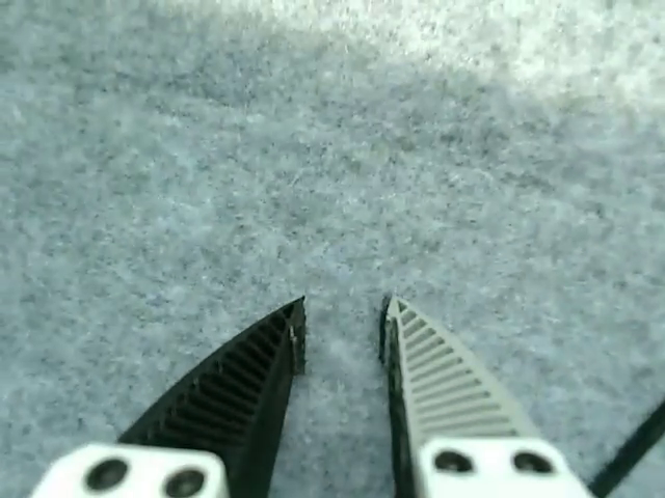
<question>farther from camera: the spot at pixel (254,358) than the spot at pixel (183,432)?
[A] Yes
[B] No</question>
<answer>[A]</answer>
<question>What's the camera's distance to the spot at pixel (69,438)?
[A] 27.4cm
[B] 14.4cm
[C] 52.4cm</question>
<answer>[B]</answer>
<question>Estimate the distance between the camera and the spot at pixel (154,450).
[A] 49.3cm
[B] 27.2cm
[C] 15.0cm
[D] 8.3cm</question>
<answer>[D]</answer>
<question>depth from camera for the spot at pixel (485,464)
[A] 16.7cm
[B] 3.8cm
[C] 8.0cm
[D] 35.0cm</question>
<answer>[C]</answer>
